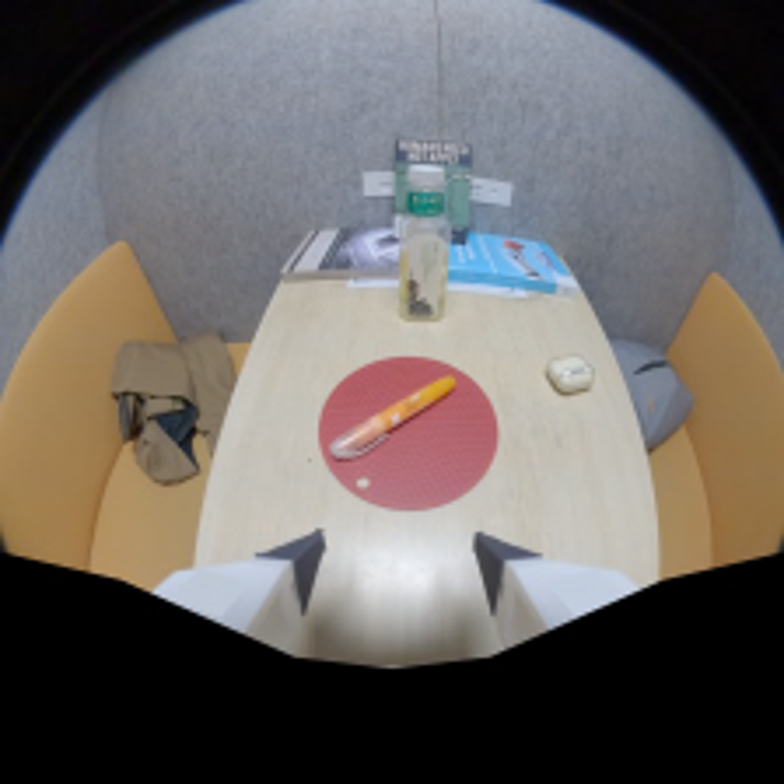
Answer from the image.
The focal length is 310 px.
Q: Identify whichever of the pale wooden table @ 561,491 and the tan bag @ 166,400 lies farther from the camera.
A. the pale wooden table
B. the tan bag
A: B
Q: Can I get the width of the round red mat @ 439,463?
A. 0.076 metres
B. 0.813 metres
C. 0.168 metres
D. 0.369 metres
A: C
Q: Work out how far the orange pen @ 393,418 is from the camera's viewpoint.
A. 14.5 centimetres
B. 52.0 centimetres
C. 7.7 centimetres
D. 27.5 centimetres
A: D
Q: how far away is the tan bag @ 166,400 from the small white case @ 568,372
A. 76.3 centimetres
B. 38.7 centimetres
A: A
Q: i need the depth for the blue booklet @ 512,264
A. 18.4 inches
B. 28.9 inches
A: A
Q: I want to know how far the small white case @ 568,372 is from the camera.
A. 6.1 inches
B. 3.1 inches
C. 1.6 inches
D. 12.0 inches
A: D
